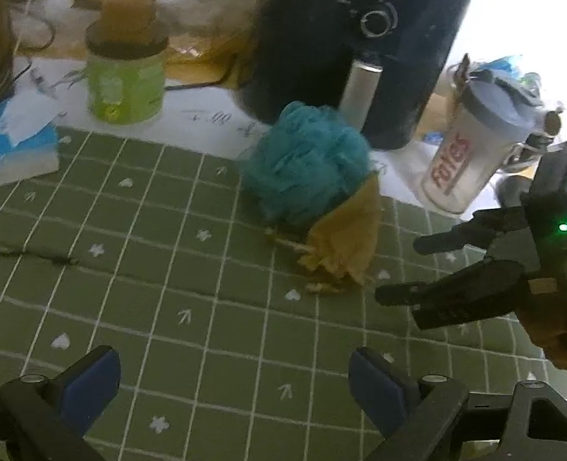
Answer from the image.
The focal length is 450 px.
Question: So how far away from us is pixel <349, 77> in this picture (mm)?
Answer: Somewhere near 440 mm.

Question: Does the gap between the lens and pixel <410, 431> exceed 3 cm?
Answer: Yes

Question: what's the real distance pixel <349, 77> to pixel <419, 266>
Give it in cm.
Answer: Just about 21.1 cm.

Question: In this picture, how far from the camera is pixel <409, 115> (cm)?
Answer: About 54.3 cm.

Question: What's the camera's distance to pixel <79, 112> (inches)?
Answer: Estimated at 19.6 in.

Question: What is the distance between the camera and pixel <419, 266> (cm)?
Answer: I'd estimate 47.2 cm.

